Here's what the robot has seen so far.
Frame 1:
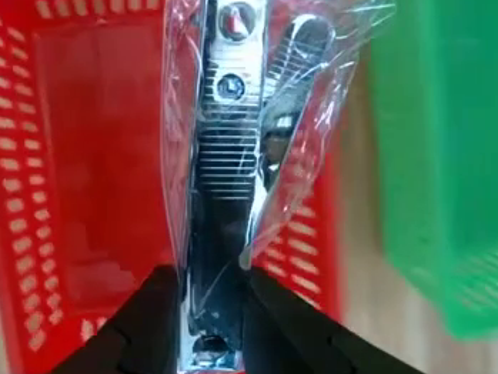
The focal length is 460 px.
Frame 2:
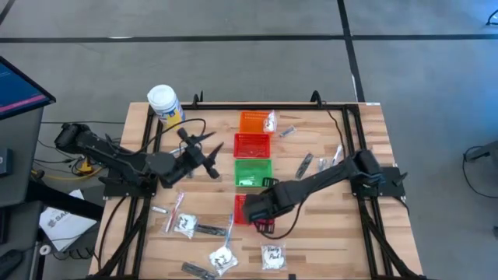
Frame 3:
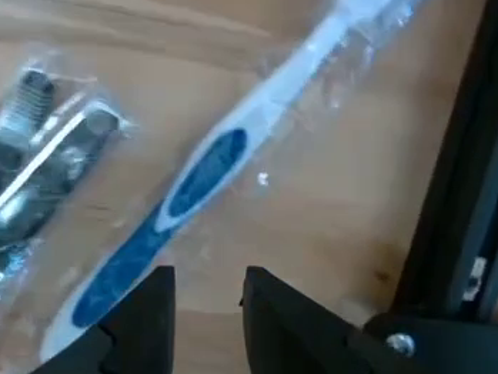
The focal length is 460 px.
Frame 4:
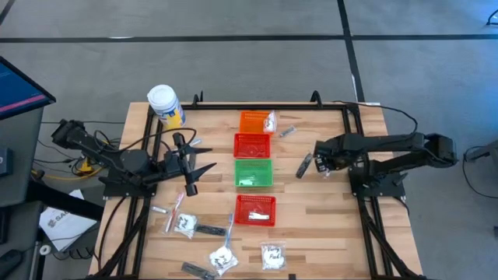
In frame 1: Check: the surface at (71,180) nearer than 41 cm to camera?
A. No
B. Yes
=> B
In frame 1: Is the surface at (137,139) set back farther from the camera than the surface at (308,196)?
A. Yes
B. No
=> A
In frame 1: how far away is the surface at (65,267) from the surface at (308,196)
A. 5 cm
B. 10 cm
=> B
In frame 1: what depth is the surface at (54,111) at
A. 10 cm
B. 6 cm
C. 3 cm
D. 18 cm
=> D
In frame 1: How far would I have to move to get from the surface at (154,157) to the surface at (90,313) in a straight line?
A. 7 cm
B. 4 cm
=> A
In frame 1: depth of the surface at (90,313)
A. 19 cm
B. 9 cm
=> A
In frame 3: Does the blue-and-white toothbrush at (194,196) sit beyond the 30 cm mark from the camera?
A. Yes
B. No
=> B
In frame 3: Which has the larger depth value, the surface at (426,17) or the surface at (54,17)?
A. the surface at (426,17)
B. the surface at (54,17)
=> A
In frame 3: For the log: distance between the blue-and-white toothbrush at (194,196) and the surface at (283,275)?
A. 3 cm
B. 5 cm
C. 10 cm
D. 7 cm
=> B
